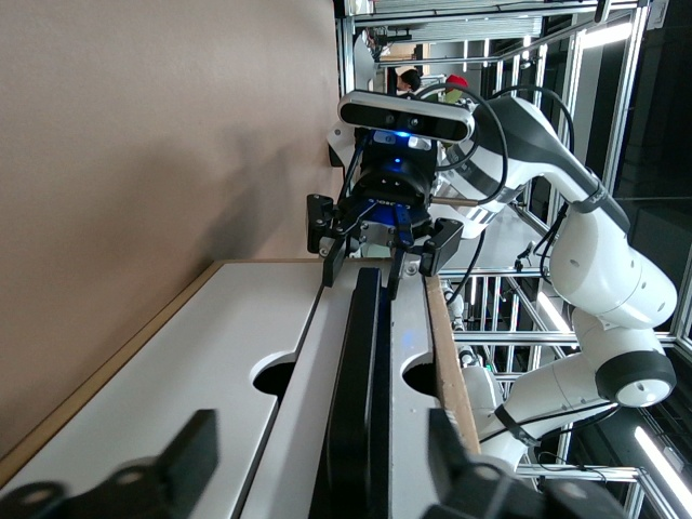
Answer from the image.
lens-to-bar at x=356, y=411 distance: 16 centimeters
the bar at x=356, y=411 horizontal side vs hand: right
